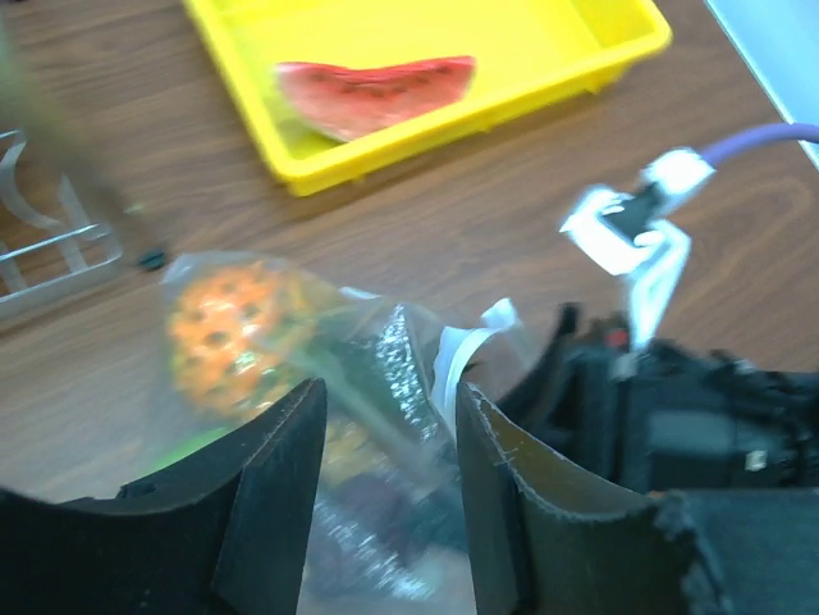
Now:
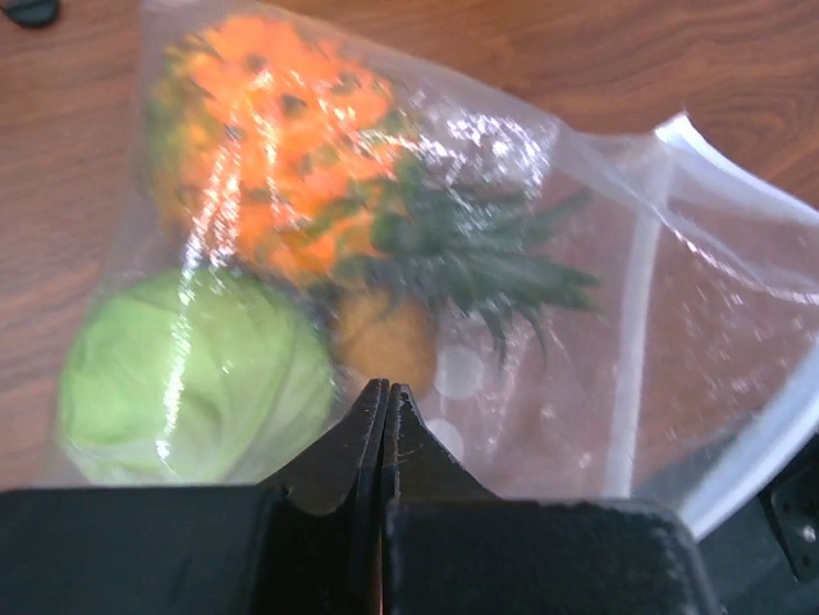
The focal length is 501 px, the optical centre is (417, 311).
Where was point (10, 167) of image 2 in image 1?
[135, 353]
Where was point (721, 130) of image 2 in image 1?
hidden
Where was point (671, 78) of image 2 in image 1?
hidden
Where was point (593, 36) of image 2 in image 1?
[525, 219]
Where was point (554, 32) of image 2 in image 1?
[495, 221]
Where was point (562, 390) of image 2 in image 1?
hidden
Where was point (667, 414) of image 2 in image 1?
hidden
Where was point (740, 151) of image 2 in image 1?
hidden
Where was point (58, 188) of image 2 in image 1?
[161, 364]
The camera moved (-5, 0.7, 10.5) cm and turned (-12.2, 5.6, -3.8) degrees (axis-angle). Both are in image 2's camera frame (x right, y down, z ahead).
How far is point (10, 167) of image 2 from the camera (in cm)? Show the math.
In image 1: (135, 353)
Lens distortion: small
Without the rotation = (135, 353) rotated by (12.2, -5.6, 3.8) degrees = (65, 223)
Disparity in y = 223 - 167 = 56 px
Pixels from centre = 223 - 311 = -88 px
Depth = (focal length · move down - pixels from centre · move ahead) / disparity = (501 · 0.7 - (-88) · 10.5) / 56 = (350.7 - (-924)) / 56 = 1274.7 / 56 = 22.8 cm
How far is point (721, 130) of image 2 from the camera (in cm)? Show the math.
In image 1: hidden, so can't triangulate
Depth by eye ≈ 33.9 cm
